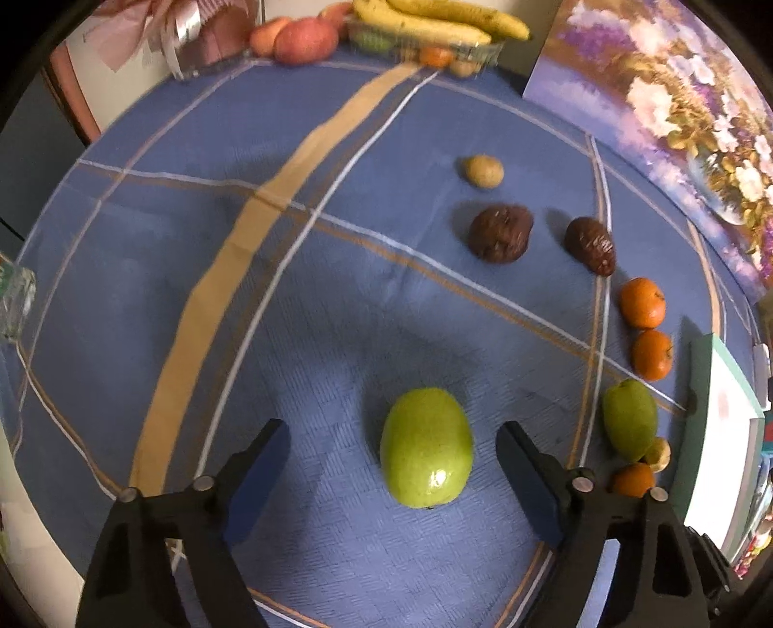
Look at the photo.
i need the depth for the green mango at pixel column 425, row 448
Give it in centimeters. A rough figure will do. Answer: 10
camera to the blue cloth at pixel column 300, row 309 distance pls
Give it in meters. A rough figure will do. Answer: 0.14
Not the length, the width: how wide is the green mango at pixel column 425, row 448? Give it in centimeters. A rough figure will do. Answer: 4
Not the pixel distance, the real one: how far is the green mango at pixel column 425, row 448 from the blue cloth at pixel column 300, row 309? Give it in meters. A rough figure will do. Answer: 0.09
